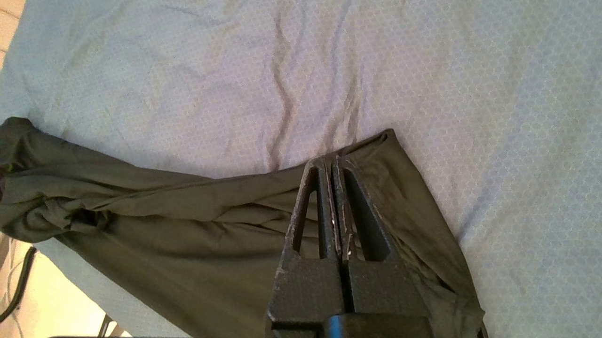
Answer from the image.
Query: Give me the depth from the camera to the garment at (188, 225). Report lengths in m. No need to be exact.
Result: 0.35 m
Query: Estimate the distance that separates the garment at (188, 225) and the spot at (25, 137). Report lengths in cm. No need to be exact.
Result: 31 cm
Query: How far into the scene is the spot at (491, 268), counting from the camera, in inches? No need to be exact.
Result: 10 in
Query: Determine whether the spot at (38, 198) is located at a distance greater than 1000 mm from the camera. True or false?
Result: false
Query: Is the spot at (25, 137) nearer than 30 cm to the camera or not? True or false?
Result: false
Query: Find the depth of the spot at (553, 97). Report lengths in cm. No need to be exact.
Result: 26 cm
